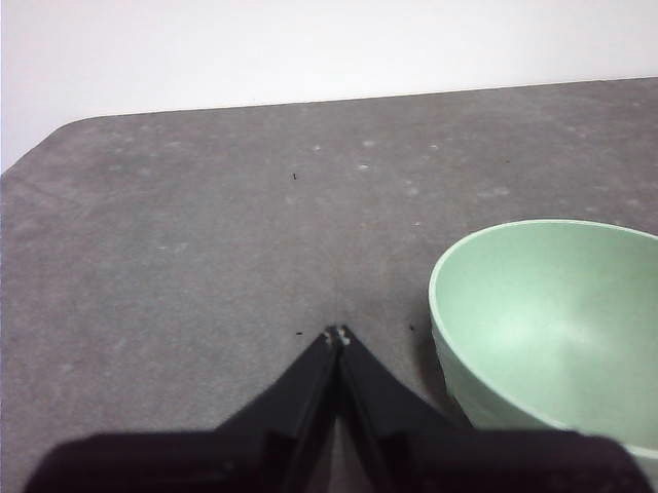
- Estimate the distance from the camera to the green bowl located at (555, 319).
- About 0.278 m
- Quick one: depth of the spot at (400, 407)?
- About 0.086 m
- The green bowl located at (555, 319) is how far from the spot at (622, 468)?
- About 0.247 m
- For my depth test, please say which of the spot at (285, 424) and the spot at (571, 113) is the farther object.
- The spot at (571, 113)
